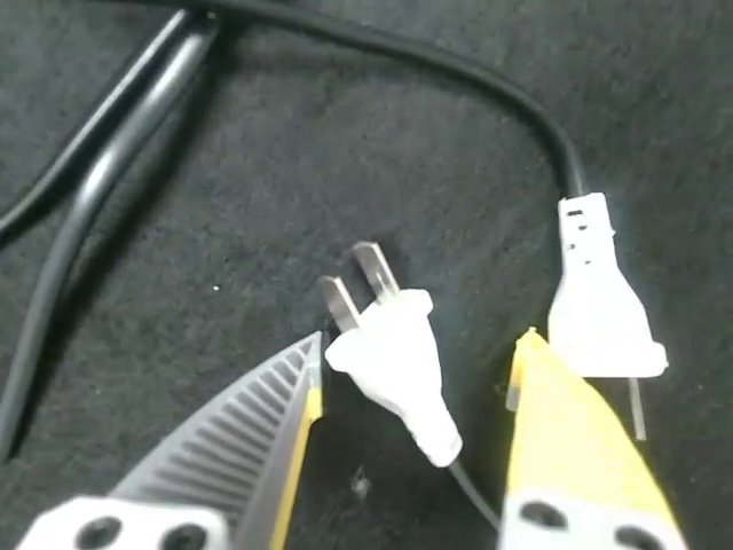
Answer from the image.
If I drew a straight line from the white plug at (384,356) to the surface at (125,445), how long would it be?
(A) 63 mm
(B) 124 mm
A

For this image, determine the depth of the white plug at (384,356).
(A) 927 mm
(B) 447 mm
(C) 104 mm
(D) 215 mm
C

Looking at this photo, would you say the surface at (622,469) is nearer to the camera than the surface at (450,272)?
(A) No
(B) Yes
B

Camera-to-surface at (512,17) range?
(A) 107 mm
(B) 180 mm
A

How far are the surface at (231,160) and the surface at (622,469) from each other?
(A) 192 mm
(B) 41 mm
(C) 89 mm
C

